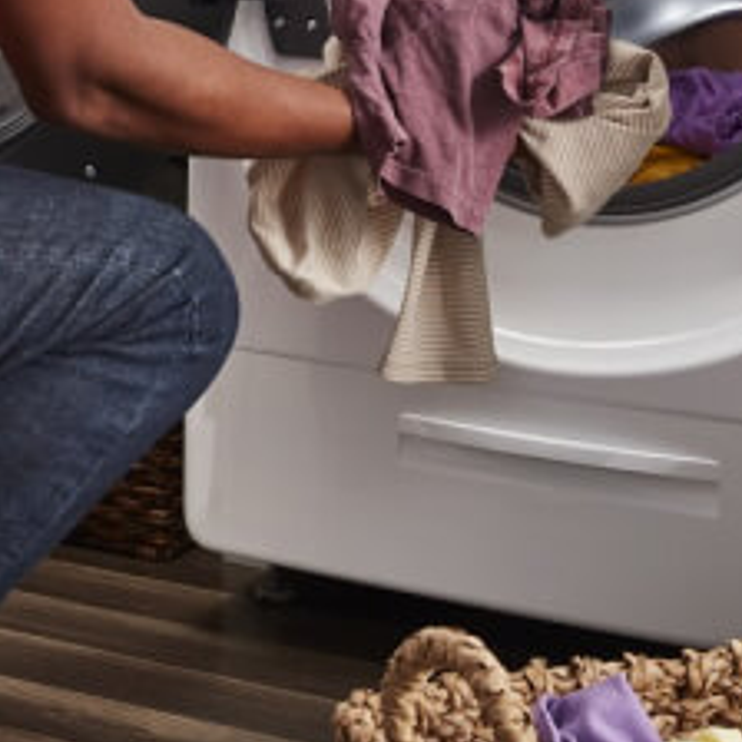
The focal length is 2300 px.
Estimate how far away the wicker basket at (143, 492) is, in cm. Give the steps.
Opposite edges: (182, 430), (71, 544)
True size ~ 14.1 cm
Size in the image = sqrt((182 - 71)**2 + (544 - 430)**2) = 159 px
Depth = focal length * true size / size in the image = 2300 * 14.1 / 159 = 204.0 cm
